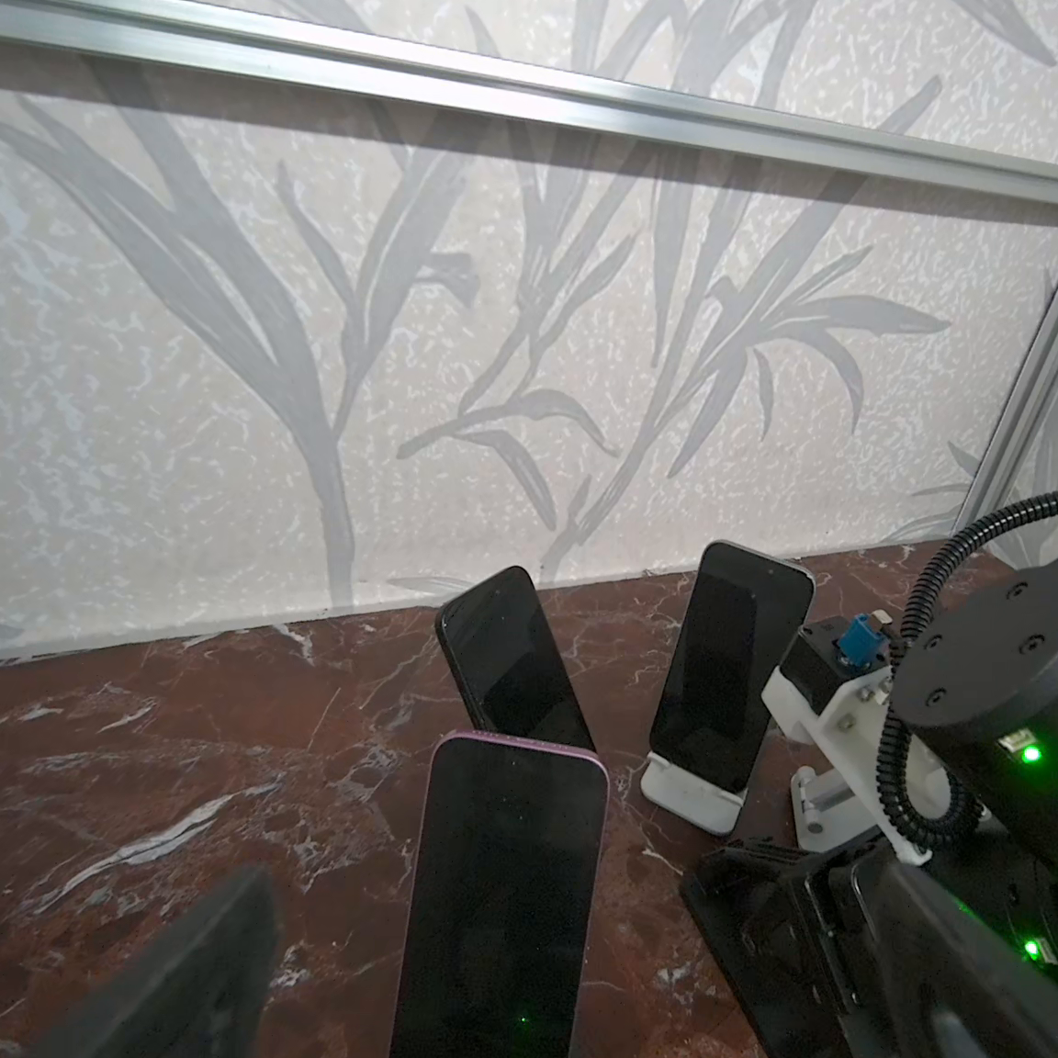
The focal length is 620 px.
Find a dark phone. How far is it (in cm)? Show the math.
Position in the image: (755, 590)
Edge pixels: (690, 772), (764, 555)
Apparent size = √((764 - 690)² + (772 - 555)²) = 229 px
Real size ≈ 14.4 cm
Depth = focal length · real size / apparent size = 620 · 14.4 / 229 = 39.0 cm
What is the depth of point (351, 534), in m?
0.56
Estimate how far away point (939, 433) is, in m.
0.78
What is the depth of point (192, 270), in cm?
43.0
